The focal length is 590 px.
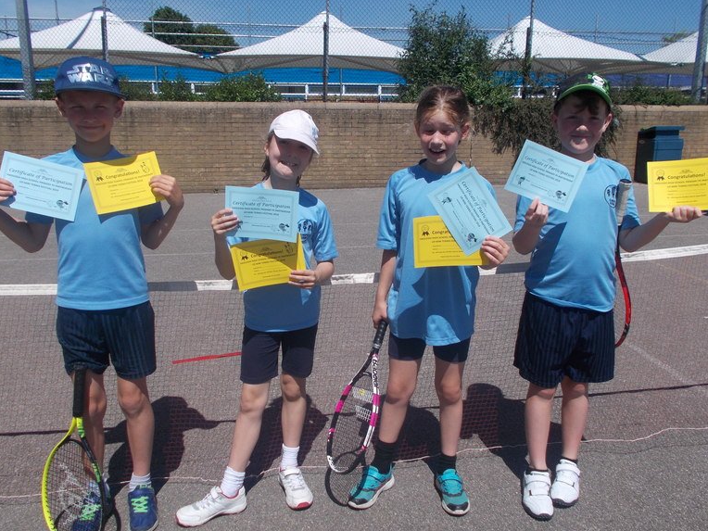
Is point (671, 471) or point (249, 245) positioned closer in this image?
point (249, 245)

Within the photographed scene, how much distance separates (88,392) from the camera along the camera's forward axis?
2.49 meters

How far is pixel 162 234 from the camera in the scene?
2.54 metres

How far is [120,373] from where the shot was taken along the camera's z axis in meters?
2.47

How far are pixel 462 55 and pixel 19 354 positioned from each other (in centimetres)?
1242

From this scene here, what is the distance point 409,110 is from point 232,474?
11516mm

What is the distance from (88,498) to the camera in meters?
2.54

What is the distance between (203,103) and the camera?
12.4 m

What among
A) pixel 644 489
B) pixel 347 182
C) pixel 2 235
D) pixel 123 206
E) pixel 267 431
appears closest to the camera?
pixel 123 206

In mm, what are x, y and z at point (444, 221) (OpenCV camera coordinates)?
(361, -174, 2366)

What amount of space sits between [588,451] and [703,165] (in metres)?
1.52

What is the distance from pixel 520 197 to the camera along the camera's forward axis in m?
2.46

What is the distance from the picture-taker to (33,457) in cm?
299

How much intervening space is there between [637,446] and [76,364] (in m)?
2.74

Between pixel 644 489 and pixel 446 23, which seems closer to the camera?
pixel 644 489

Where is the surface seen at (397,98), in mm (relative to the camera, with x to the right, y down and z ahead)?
(1078, -4171, 14833)

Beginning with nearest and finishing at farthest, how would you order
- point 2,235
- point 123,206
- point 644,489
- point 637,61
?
1. point 123,206
2. point 644,489
3. point 2,235
4. point 637,61

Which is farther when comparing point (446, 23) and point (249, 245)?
point (446, 23)

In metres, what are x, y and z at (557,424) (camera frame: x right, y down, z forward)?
(1.15, 0.90, 3.34)

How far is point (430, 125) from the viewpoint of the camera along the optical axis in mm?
2442

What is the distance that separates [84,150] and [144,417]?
3.79ft

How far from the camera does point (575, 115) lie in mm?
2519

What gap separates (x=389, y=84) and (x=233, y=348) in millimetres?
12722
